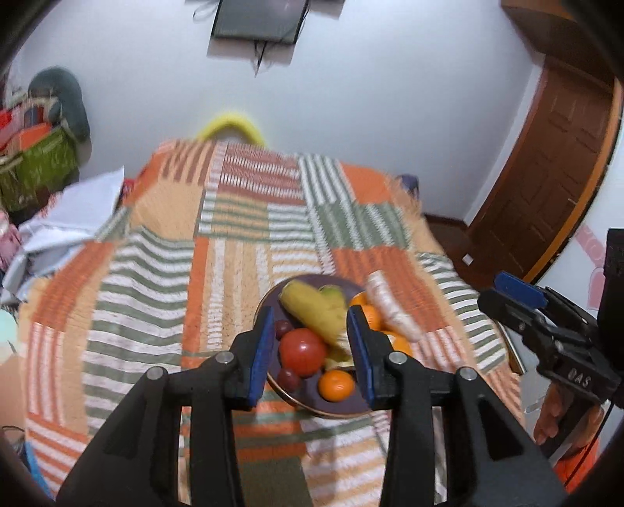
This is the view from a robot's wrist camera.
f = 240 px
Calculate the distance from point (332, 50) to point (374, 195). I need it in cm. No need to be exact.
I get 93 cm.
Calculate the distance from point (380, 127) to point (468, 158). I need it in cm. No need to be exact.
I get 87 cm.
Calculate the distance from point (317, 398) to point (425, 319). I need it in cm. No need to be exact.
I get 21 cm.
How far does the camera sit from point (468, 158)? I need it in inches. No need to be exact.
The depth is 59 in.
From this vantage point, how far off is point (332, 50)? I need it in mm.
That's 874 mm.
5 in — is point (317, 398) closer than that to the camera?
no
